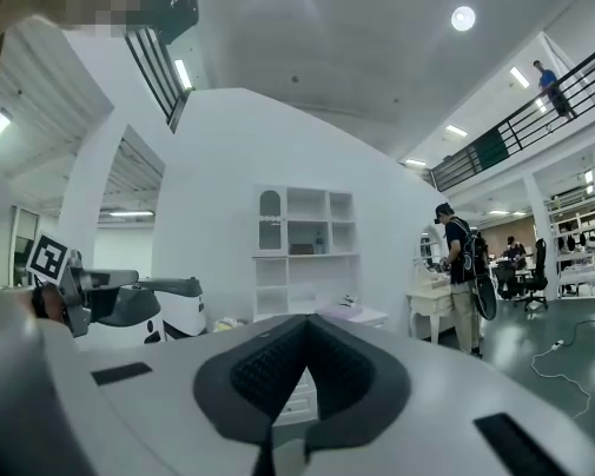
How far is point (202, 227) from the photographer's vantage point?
1.749m

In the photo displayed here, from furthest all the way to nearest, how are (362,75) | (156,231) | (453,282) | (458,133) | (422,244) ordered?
(458,133) > (362,75) > (422,244) > (156,231) > (453,282)

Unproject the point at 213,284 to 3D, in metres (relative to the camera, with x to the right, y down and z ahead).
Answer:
(-0.830, 0.465, 1.677)

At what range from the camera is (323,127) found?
84.68 inches

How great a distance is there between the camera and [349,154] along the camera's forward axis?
211.5 centimetres

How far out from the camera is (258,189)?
156.1 cm

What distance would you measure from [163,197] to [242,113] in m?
1.464

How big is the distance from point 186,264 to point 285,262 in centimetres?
104.1

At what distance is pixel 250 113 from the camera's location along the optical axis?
6.740ft

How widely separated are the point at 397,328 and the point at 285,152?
8.150 feet

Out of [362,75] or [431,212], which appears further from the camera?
[362,75]

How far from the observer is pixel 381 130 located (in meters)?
5.571

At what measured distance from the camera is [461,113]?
359.0cm

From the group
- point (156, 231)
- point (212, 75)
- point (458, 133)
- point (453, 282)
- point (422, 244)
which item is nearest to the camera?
point (453, 282)

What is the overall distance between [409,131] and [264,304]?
675.6cm

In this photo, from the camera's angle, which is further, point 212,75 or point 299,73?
point 299,73

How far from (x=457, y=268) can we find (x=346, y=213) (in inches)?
50.76

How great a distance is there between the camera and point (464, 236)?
4.416 feet

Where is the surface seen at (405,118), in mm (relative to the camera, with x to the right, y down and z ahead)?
(3633, -4042, 4648)

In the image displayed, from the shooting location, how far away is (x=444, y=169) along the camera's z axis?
12.471 ft

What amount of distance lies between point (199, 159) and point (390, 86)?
218.27 inches

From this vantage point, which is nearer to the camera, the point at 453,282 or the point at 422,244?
the point at 453,282

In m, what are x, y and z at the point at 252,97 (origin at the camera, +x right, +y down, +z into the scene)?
(-0.682, -2.020, 2.122)
